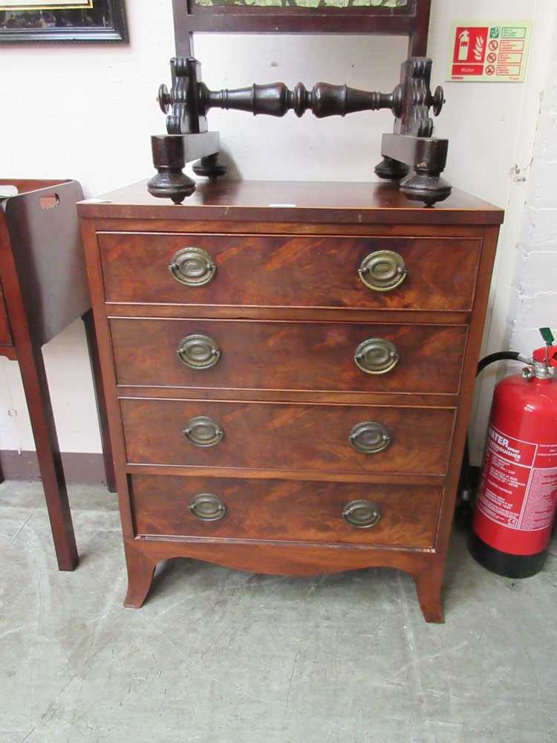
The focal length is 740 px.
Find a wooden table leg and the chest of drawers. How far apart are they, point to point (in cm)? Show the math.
Wooden table leg: pixel (49, 455), depth ≈ 150.9 cm
Chest of drawers: pixel (289, 372), depth ≈ 128.1 cm
Difference across the image ≈ 51.7 cm
Depth difference = 150.9 - 128.1 = 22.8 cm
Straight-line distance = sqrt(difference across the image^2 + depth difference^2) = sqrt(51.7^2 + 22.8^2) = 56.5 cm
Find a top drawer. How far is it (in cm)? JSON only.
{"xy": [291, 271], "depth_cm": 121.1}
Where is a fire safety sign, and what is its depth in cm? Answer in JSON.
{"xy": [490, 52], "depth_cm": 148.9}
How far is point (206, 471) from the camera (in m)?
1.370
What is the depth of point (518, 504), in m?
1.524
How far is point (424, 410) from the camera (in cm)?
130.2
